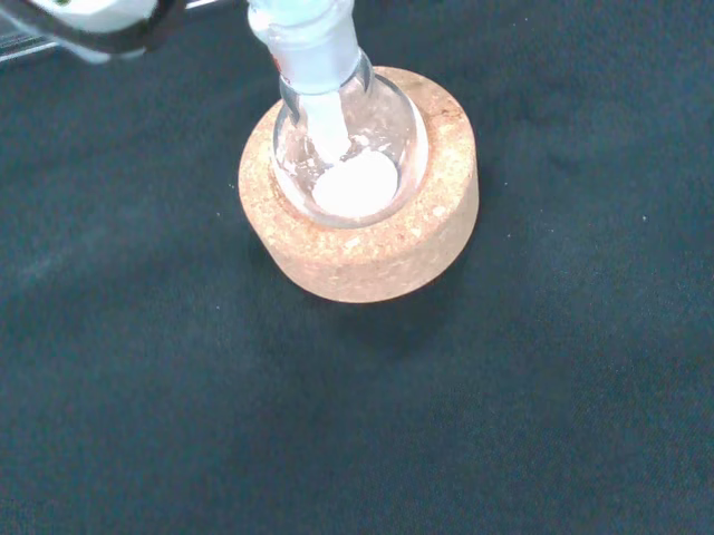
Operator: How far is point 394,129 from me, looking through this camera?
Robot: 0.210 metres.
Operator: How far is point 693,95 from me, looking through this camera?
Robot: 0.244 metres.
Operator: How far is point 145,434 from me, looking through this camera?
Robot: 0.223 metres.
